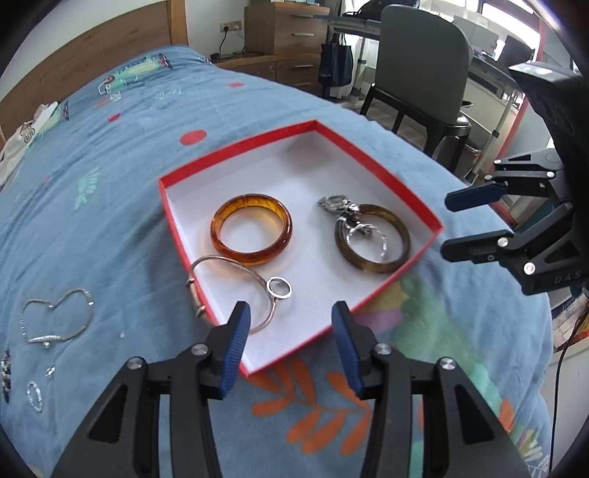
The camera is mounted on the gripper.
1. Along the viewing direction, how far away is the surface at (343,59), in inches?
43.3 in
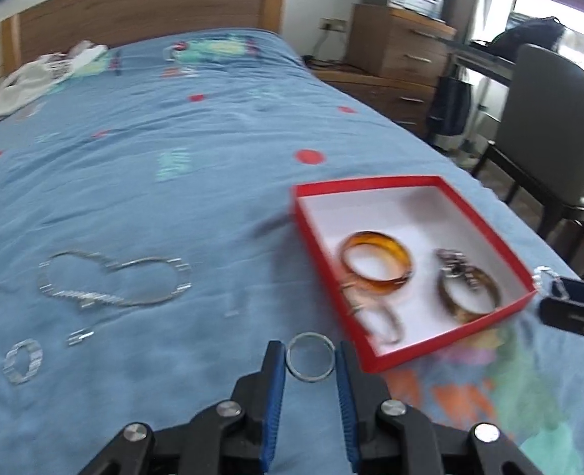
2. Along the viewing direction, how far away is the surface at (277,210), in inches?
13.7 in
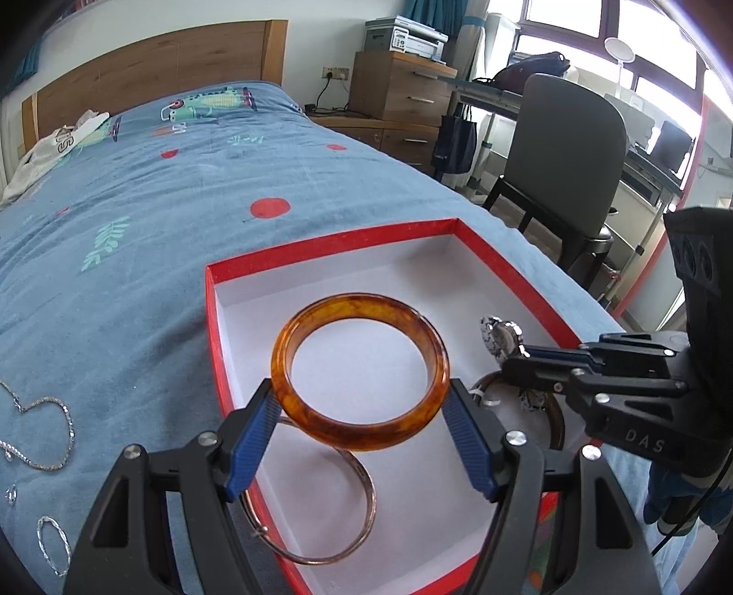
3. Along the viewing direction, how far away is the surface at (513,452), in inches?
2.6 in
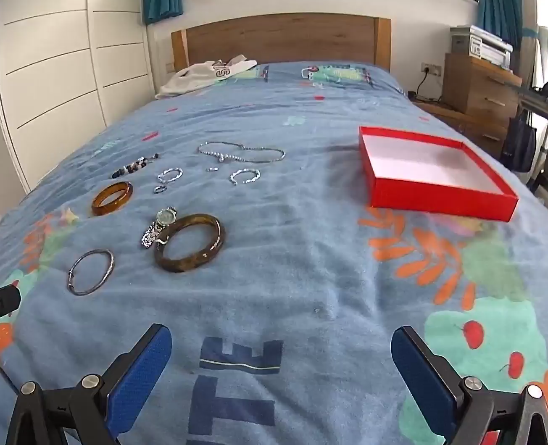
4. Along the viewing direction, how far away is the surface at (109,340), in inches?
6.6 in
